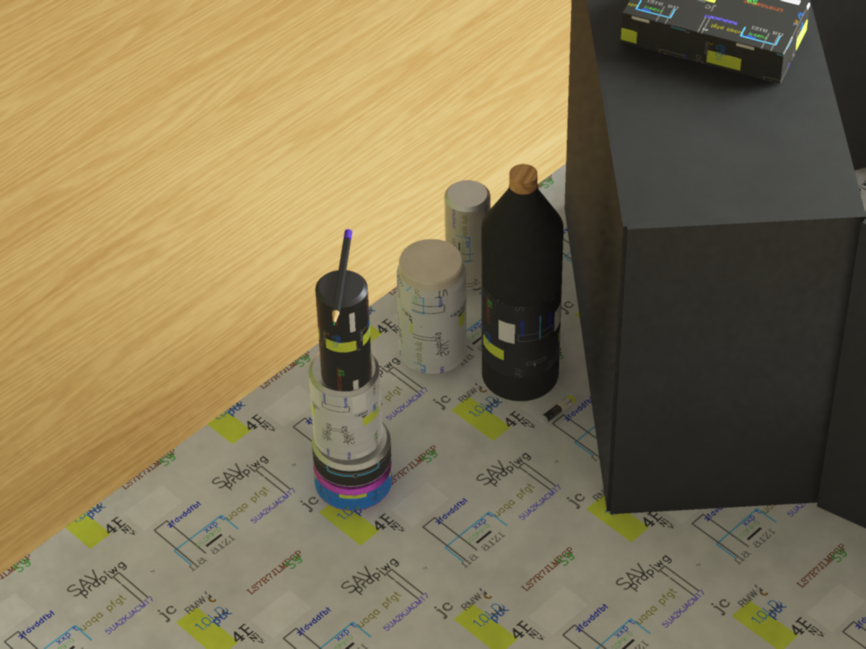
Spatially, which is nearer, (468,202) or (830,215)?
(830,215)

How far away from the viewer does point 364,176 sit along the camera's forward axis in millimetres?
4259

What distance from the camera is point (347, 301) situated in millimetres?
2449

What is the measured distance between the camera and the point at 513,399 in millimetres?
2772

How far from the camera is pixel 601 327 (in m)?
2.610

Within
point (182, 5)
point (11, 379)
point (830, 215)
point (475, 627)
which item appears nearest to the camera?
point (830, 215)

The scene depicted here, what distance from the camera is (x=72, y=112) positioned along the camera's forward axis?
4.384m

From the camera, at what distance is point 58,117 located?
4.375 meters

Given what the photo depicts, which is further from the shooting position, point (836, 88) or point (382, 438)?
point (836, 88)

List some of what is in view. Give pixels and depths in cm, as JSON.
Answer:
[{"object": "can", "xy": [346, 334], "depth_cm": 247.8}]

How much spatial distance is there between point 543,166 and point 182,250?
0.644m

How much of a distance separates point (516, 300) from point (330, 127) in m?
1.744

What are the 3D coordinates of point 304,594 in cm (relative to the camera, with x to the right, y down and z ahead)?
(-13.6, 28.5, 259.3)

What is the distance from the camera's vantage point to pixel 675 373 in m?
2.499

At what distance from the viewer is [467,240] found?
111.43 inches

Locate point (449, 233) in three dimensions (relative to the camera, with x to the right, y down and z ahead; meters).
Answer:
(0.020, -0.105, 2.835)

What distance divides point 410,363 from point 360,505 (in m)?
0.211

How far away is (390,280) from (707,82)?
5.400 feet
